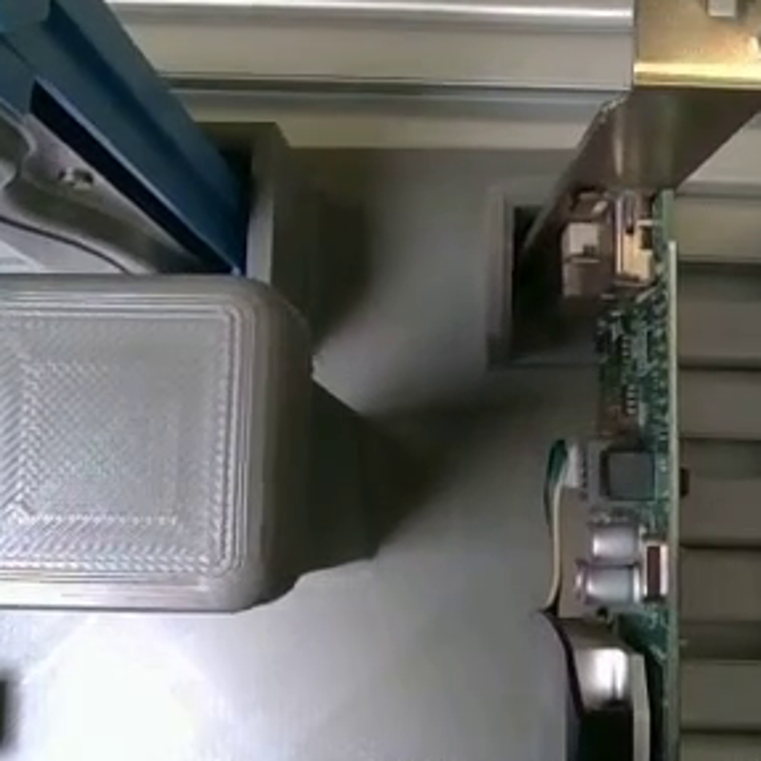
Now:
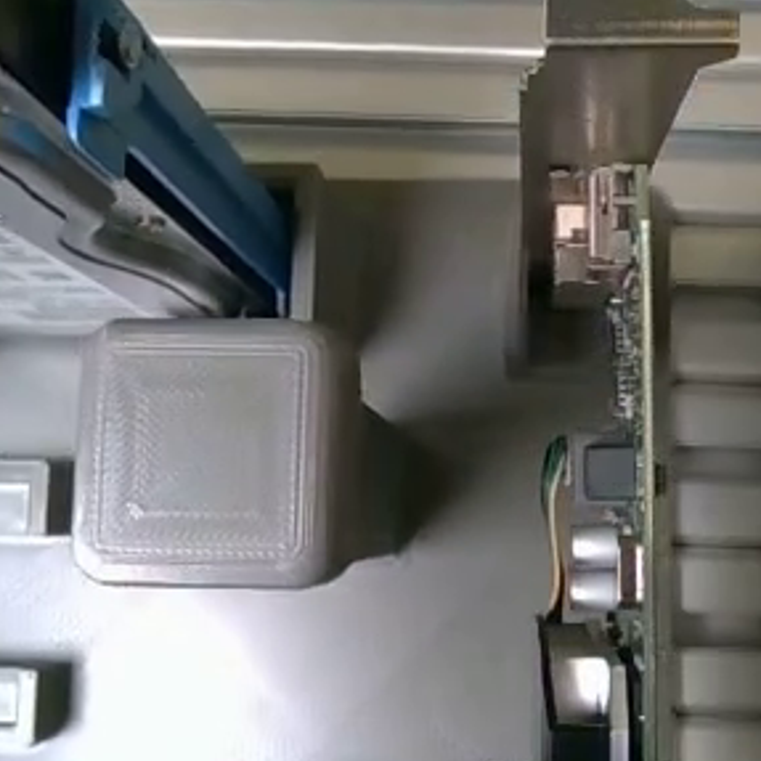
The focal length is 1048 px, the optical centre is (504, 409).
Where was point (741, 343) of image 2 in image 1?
[746, 326]
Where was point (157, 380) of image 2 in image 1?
[48, 348]
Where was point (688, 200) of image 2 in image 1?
hidden
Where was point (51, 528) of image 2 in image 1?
out of view
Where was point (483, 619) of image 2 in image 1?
[464, 630]
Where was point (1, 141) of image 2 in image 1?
out of view
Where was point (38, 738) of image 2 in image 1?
out of view
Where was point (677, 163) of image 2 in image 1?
hidden
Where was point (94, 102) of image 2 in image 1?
out of view
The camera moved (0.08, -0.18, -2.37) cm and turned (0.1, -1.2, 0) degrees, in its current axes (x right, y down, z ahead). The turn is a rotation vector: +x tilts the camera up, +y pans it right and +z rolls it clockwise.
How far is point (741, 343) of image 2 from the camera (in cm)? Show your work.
Same point in image 1: (746, 326)
Lens distortion: small
Corrected for the turn = (746, 326) rotated by (-0.1, 1.2, 0) degrees = (769, 327)
Parallax in x = 769 - 741 = 28 px
Pixels from centre = 769 - 504 = 265 px
Depth = (focal length * move right - pixels from centre * move ahead) / parallax = (1048 * 0.08 - 265 * (-2.37)) / 28 = (83.84 - (-628.05)) / 28 = 711.89 / 28 = 25.4 cm
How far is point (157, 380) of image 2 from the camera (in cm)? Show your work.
Same point in image 1: (48, 348)
Lens distortion: small
Corrected for the turn = (48, 348) rotated by (-0.1, 1.2, 0) degrees = (74, 350)
Parallax in x = 74 - 157 = -83 px
Pixels from centre = 74 - 504 = -430 px
Depth = (focal length * move right - pixels from centre * move ahead) / parallax = (1048 * 0.08 - (-430) * (-2.37)) / (-83) = (83.84 - 1019.1) / (-83) = -935.26 / (-83) = 11.3 cm
